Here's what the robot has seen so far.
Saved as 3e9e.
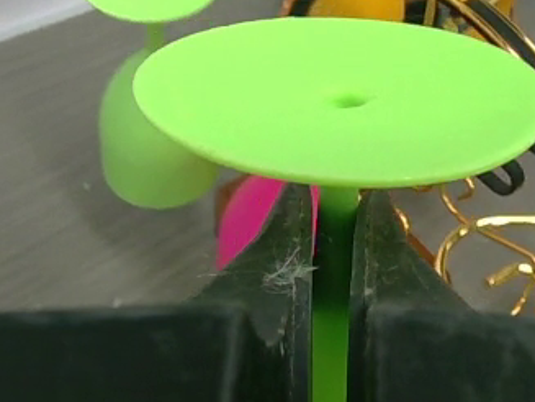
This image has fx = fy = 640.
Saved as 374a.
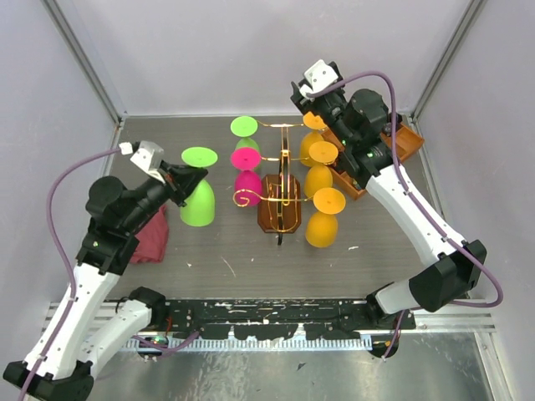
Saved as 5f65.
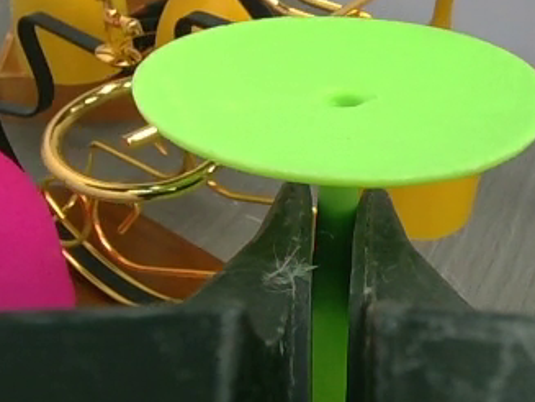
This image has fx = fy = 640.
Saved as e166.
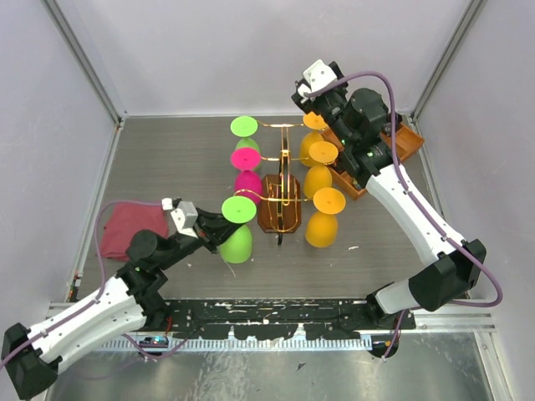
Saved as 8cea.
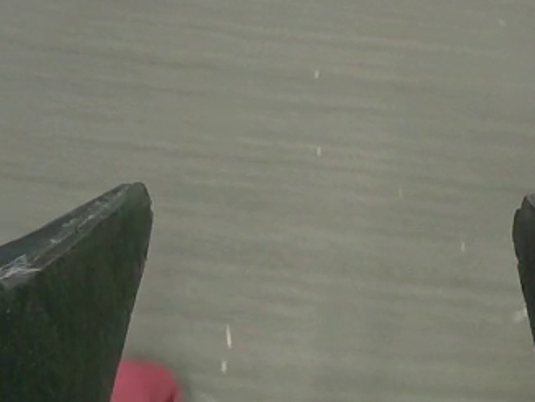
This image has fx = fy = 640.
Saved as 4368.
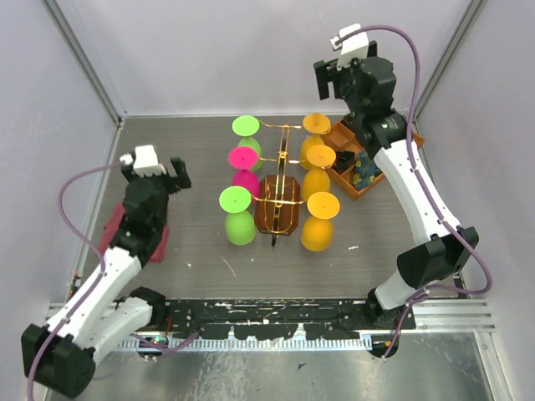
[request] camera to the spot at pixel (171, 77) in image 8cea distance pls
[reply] 497mm.
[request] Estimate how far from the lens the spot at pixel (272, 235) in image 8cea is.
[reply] 428mm.
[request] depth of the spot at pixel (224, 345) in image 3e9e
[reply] 38mm.
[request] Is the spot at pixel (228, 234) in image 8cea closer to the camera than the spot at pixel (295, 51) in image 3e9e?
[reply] No.
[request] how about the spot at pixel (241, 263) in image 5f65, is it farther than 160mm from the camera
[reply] No.
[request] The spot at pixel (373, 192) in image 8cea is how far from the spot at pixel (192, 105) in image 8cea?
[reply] 151mm.
